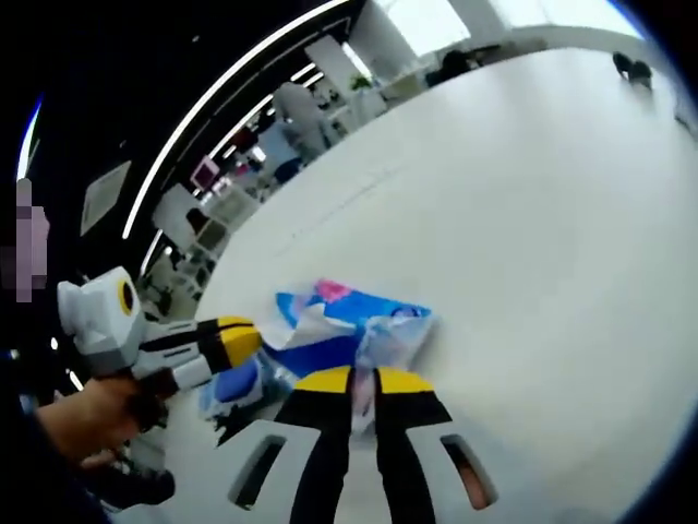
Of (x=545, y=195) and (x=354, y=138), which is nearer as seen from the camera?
(x=545, y=195)

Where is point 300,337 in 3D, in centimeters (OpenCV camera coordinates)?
(-3.6, 4.3, 13.3)

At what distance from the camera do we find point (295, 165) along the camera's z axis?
2.29 m

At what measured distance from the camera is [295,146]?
7.601ft

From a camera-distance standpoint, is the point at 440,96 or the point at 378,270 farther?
the point at 440,96

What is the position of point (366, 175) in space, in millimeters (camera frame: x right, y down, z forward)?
(14, -178, 428)

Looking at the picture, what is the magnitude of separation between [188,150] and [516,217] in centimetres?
616.4

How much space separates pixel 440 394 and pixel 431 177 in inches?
10.57

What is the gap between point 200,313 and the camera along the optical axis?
58.8cm

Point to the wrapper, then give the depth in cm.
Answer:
(377, 345), 12.7 cm

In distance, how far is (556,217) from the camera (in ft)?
0.47

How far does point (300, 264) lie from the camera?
13.90 inches

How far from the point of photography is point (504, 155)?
230 mm

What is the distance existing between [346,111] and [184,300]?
448.0cm

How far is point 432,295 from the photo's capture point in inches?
7.18

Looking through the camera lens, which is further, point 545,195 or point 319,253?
point 319,253

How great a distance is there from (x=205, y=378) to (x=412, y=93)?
3.46m

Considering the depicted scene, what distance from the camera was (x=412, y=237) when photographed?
241 millimetres
